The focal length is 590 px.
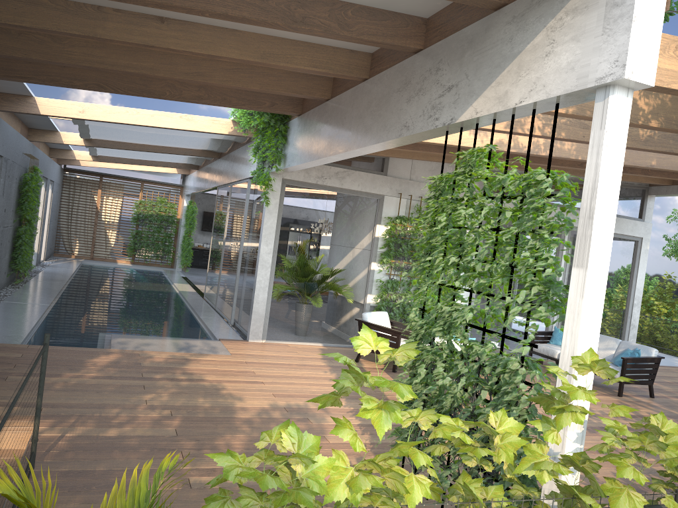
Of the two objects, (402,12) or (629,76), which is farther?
(402,12)

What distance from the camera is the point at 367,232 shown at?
10.00m

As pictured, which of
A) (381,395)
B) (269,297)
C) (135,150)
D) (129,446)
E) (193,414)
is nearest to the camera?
(129,446)

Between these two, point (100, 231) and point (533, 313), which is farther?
point (100, 231)

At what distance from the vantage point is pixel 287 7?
440 cm

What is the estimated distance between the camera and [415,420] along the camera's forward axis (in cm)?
216

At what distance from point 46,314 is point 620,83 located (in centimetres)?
961

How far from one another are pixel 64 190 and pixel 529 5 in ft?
66.1

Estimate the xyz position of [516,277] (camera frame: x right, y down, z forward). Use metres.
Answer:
(1.06, 0.14, 3.49)

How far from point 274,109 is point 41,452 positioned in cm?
515

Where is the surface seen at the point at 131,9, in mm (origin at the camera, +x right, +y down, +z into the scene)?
(-1775, -2093, 5022)

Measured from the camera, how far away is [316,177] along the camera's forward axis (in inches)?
376

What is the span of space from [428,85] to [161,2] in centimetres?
206

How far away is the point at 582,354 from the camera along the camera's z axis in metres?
2.44

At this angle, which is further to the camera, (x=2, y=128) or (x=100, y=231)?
(x=100, y=231)

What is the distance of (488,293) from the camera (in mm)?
3748

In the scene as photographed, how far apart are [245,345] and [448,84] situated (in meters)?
5.81

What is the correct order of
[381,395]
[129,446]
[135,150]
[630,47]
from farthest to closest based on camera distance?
[135,150] > [381,395] > [129,446] > [630,47]

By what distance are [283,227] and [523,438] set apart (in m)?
7.33

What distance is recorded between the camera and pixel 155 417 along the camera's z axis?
17.1 feet

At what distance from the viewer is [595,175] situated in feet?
9.64

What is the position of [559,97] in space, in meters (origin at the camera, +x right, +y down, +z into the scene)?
(1.21, -0.86, 3.23)

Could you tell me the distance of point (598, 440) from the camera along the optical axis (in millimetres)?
6299
